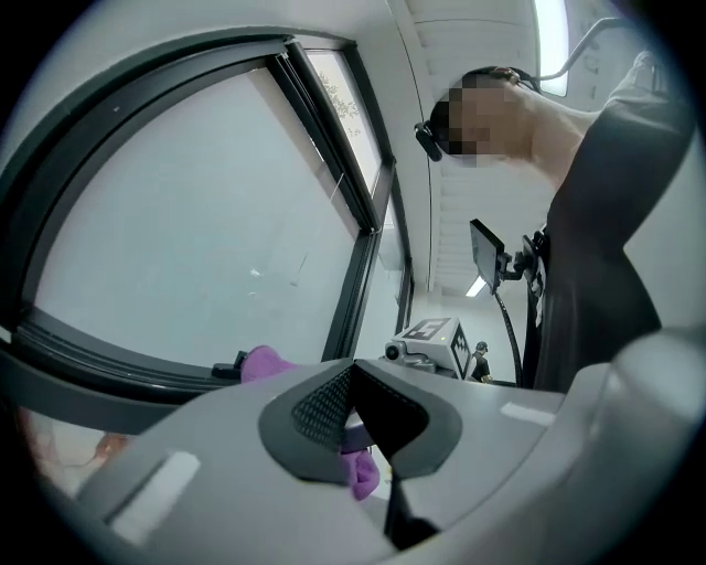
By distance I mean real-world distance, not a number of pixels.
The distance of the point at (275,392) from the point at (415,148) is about 1747 millimeters.
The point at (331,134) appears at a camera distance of 447 millimeters.
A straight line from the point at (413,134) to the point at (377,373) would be 1679 millimeters long.
